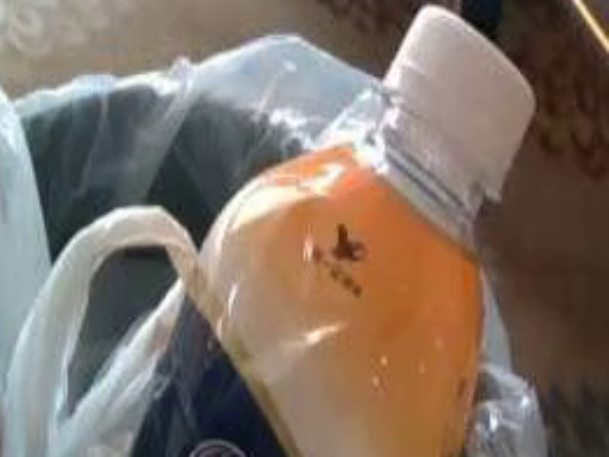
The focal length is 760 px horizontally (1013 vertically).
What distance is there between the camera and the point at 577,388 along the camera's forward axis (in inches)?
30.47

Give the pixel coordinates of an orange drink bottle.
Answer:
[339, 378]

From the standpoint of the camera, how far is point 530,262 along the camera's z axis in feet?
2.948

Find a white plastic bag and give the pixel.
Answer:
[45, 334]

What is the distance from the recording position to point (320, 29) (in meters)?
1.157

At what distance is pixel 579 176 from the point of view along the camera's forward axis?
105.3 centimetres

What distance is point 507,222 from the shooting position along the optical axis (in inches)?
37.36
